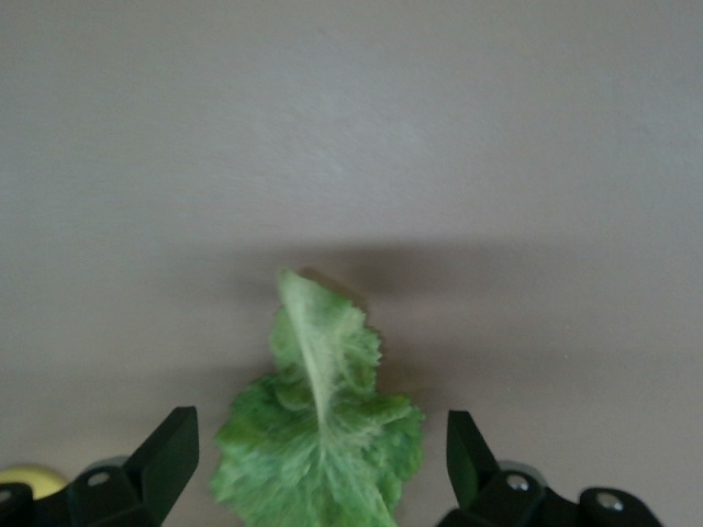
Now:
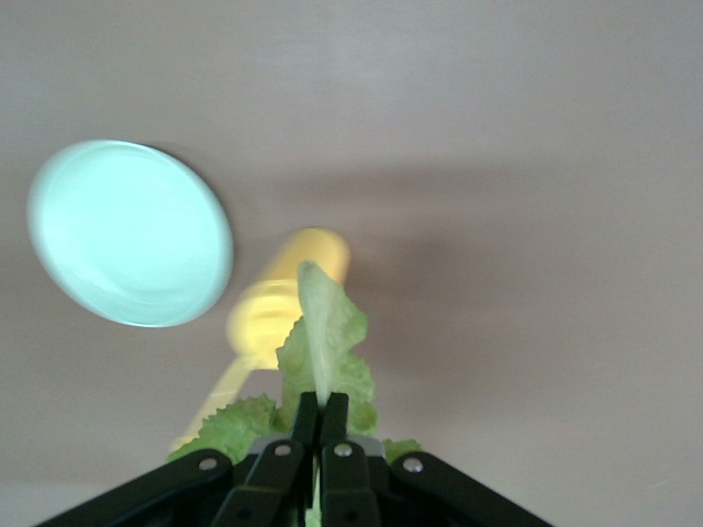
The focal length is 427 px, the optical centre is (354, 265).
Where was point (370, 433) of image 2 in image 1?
moved
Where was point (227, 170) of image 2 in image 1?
out of view
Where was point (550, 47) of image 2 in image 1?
[396, 193]
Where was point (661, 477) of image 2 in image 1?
out of view
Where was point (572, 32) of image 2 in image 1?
[429, 171]
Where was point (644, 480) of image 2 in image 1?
out of view
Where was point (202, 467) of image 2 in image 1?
on the gripper
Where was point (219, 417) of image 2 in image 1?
moved
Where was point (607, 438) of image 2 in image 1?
out of view
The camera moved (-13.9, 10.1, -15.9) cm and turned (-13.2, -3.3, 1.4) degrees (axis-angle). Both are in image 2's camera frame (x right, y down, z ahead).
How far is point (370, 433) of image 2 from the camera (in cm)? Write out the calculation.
Same point in image 1: it moved, so can't triangulate
Depth by eye ≈ 16.7 cm
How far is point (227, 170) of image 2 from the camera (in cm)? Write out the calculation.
Same point in image 1: out of view, so can't triangulate
Depth by eye ≈ 42.7 cm
